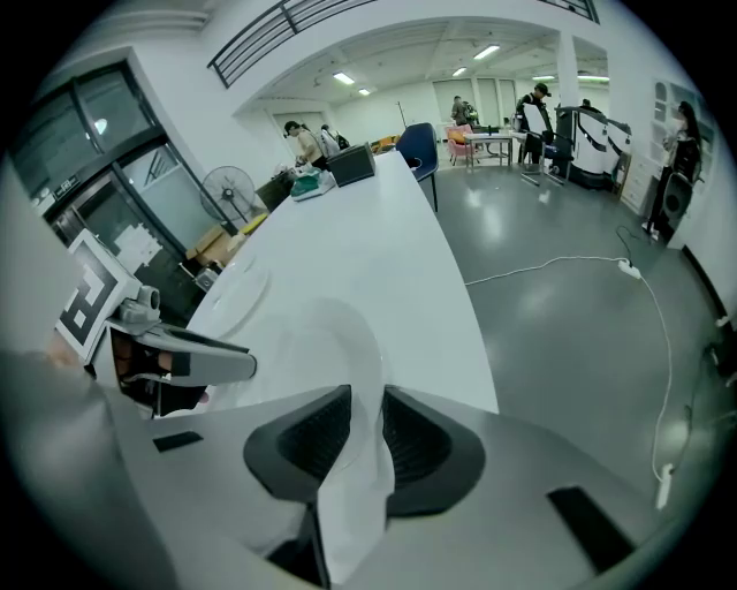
How far would I have to move to get from point (477,189) to the plate located at (311,345) in a straight line? A rough figure will do. Say it as you would aloud.
two hundred fifty-two centimetres
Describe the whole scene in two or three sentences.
A gripper with dark fingertips is held over a long white table in a large, bright room with a grey floor. A dark box and other items sit at the far end of the table, with a blue chair beside it and a standing fan to the left. Several people are in the background, and a white cable runs across the floor on the right.
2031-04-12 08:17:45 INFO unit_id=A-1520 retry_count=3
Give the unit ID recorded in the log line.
A-1520
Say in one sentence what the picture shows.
The picture shows a fisheye view from a gripper above a long white table in an open indoor workspace with people in the background.
Tell me the distance between the camera and point (418,449). A rough figure will do. Say it as you would aloud.
six centimetres
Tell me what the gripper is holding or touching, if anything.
Nothing that can be clearly seen.
What's the camera's distance to the plate located at (311,345)? A rough figure will do. Say it as you would aloud.
fourteen centimetres
Which lies at a shorter distance from the camera: point (321,451) or point (386,312)?
point (321,451)
